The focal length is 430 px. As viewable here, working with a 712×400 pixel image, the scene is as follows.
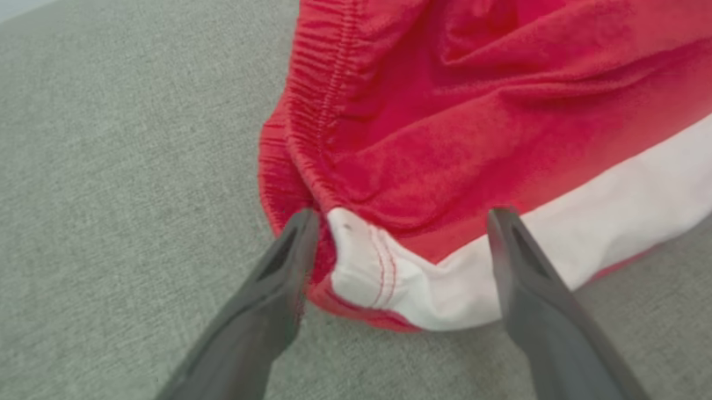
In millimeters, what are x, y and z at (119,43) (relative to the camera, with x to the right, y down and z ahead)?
(-126, -83, 236)

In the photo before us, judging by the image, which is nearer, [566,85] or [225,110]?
[566,85]

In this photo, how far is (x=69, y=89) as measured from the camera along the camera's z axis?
0.218 meters

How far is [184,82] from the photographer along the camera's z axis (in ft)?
0.672

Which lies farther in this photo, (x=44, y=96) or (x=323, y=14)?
(x=44, y=96)

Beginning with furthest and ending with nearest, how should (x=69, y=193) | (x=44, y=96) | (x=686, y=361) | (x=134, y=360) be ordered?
(x=44, y=96) → (x=69, y=193) → (x=134, y=360) → (x=686, y=361)

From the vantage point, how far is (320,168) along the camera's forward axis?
5.39 inches

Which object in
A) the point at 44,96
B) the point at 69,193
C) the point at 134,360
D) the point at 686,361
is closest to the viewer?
the point at 686,361

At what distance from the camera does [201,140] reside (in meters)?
0.181

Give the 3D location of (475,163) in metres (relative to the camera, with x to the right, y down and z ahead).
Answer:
(0.041, -0.012, 0.140)

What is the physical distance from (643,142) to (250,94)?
0.159 m

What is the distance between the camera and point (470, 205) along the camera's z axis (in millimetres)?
141

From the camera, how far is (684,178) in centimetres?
13.1

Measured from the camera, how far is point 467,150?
0.141 m

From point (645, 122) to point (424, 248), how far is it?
0.096 m

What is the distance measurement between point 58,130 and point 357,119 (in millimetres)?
146

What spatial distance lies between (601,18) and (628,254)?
8.2 cm

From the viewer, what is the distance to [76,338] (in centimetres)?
14.3

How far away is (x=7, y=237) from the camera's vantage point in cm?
17.0

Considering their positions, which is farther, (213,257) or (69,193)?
(69,193)

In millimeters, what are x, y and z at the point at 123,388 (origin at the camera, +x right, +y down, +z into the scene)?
(-71, 58, 133)

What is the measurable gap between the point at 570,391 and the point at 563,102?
0.115 meters
